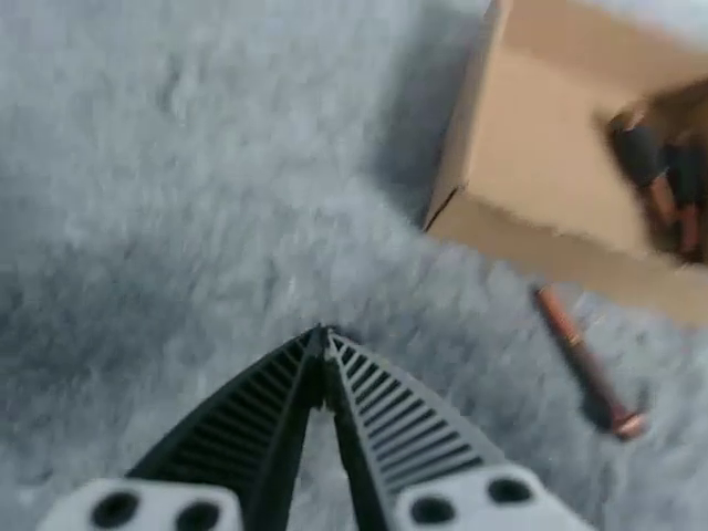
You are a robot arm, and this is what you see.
In camera coordinates, point <548, 403> has a depth of 214 mm.
The distance separating point <263, 93> and point <548, 403> is roughly 200 mm.
In this image, the depth of point <425, 191> is roughly 248 mm.
When point <479, 48> and point <95, 218> are compared by camera distance, the farther is point <479, 48>.
The camera depth at point <263, 93> is 255 mm.
From where the picture was taken, point <524, 189> is about 258 mm away.
